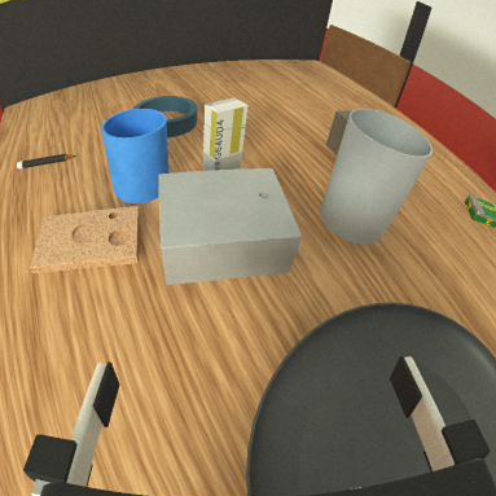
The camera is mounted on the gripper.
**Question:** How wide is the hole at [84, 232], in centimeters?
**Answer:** 2.6

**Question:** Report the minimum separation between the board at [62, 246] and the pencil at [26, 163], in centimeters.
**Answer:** 11.1

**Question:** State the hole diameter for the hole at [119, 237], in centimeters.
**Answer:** 2.1

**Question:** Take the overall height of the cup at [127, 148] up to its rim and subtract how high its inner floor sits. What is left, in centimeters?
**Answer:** 7.3

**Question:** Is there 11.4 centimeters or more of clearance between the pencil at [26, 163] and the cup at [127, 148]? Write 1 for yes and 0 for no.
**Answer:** 0

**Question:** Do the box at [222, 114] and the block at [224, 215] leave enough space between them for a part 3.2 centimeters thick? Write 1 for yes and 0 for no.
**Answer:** 1

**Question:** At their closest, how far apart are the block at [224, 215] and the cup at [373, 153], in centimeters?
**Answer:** 5.5

